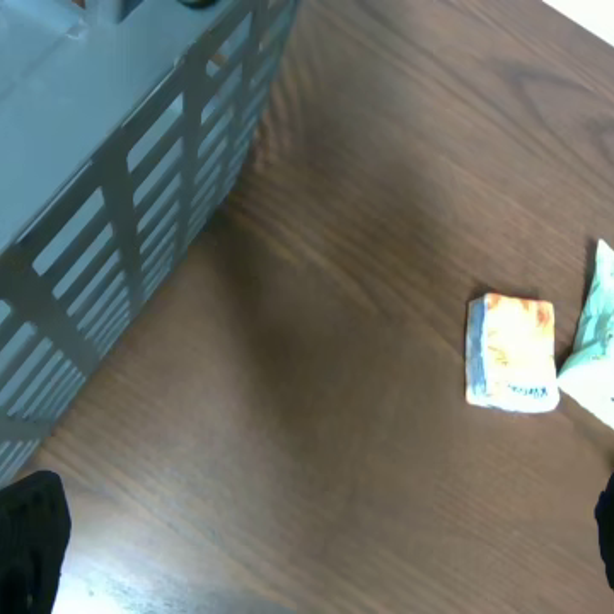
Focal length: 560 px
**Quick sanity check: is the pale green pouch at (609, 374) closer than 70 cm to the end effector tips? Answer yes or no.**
yes

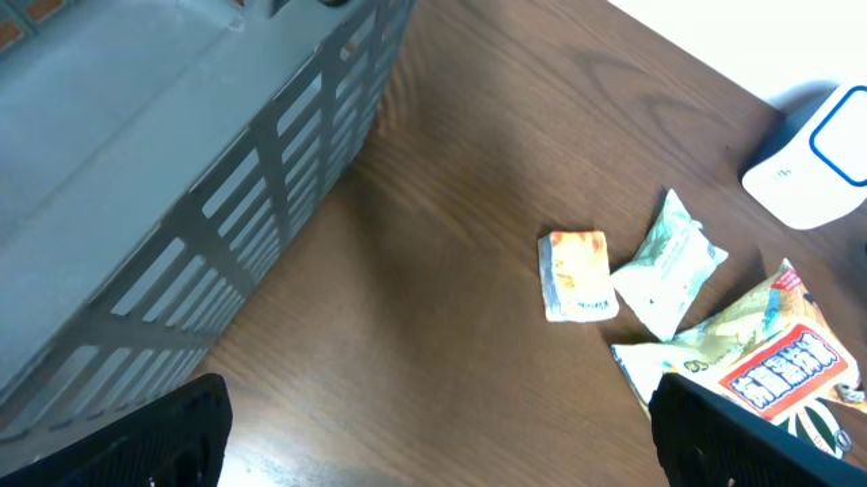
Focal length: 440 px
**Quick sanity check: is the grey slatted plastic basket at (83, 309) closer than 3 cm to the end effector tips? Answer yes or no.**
no

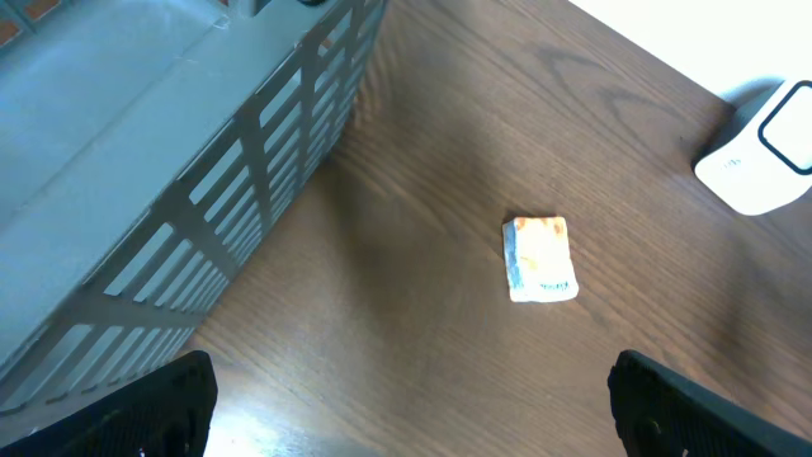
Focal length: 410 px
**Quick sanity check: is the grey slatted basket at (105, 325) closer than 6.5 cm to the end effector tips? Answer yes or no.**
no

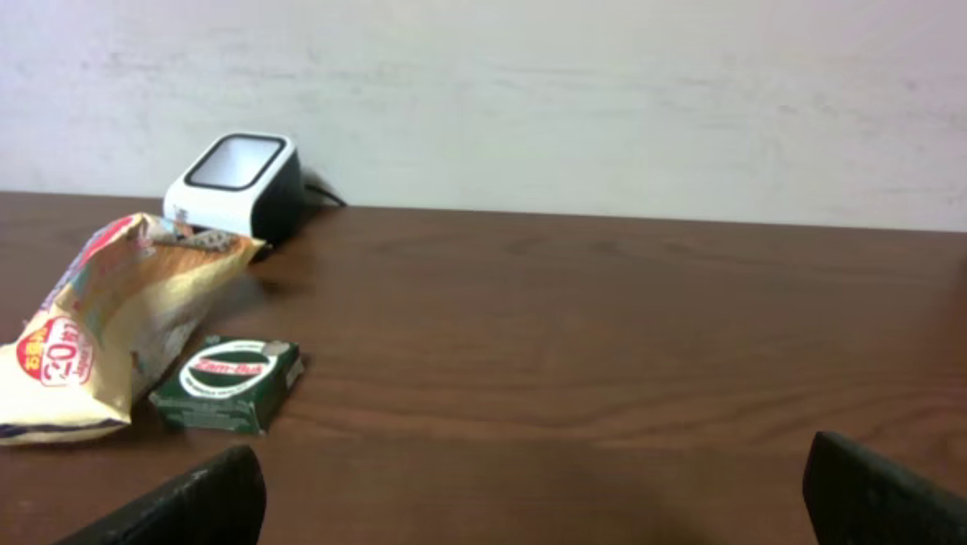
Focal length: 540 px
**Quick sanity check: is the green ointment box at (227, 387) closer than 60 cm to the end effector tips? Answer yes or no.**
yes

